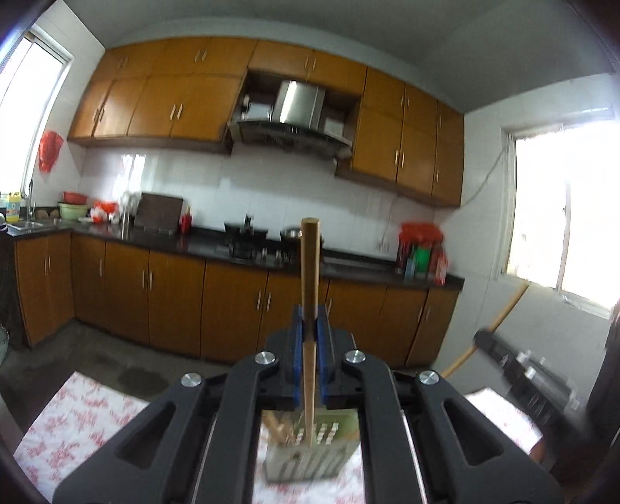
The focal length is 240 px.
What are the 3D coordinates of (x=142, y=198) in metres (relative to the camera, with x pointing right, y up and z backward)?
(-1.392, 0.443, -1.595)

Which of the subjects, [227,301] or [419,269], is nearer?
[227,301]

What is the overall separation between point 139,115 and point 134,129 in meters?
0.113

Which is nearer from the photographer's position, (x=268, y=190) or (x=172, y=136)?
(x=172, y=136)

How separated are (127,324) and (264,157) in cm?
164.9

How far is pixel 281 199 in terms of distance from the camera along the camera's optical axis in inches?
74.51

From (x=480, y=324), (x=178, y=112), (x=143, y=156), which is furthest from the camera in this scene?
(x=143, y=156)

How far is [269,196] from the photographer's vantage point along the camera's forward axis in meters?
1.869

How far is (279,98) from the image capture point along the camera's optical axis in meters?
1.476

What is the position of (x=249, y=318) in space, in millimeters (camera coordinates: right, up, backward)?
(-372, -407, -1387)

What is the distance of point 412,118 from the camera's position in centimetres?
163.1

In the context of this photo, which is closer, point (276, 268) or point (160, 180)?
point (276, 268)

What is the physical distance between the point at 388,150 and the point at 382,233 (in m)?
0.766

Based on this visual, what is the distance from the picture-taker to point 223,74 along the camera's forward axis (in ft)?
4.268

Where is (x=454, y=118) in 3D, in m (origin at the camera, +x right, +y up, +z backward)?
(1.398, 1.287, -1.722)

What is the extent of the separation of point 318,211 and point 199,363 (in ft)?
4.877

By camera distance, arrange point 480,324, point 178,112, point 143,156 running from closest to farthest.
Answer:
1. point 178,112
2. point 480,324
3. point 143,156

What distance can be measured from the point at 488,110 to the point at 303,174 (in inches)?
73.54

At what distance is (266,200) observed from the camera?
1.870 m

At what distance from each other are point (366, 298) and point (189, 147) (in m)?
1.733

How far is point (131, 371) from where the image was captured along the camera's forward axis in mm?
1011

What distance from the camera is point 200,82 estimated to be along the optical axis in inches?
50.28

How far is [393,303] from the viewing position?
5.161 feet
